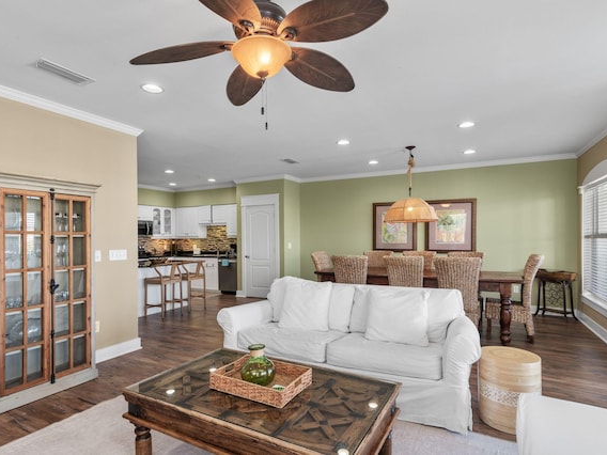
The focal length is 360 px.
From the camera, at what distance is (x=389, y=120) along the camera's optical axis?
13.0 feet

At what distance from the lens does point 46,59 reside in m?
2.51

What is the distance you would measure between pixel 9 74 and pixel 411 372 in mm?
3721

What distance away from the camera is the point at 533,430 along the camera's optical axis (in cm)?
148

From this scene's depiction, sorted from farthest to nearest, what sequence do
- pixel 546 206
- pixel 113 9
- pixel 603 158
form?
pixel 546 206
pixel 603 158
pixel 113 9

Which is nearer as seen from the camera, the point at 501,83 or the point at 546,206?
the point at 501,83

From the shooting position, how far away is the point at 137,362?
12.3 feet

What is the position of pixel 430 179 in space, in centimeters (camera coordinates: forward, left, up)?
(668, -235, 88)

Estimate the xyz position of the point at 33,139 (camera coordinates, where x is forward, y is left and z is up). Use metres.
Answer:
(3.23, 2.44, 0.80)

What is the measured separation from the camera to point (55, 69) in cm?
266

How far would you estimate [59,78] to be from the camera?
9.21 ft

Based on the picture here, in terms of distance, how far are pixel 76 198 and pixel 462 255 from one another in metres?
5.21

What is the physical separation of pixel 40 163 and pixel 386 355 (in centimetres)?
343

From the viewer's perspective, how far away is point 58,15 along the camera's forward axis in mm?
2019

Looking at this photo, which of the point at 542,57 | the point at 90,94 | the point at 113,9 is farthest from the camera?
the point at 90,94

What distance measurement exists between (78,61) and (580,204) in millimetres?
6583

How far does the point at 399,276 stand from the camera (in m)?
4.40

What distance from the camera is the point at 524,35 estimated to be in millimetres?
2284

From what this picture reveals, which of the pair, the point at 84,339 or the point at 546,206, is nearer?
the point at 84,339

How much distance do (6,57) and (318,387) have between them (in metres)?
3.01

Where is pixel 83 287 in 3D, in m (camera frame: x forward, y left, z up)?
(3.36, 2.06, -0.57)

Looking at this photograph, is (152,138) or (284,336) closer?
(284,336)

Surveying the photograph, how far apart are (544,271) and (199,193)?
7377mm
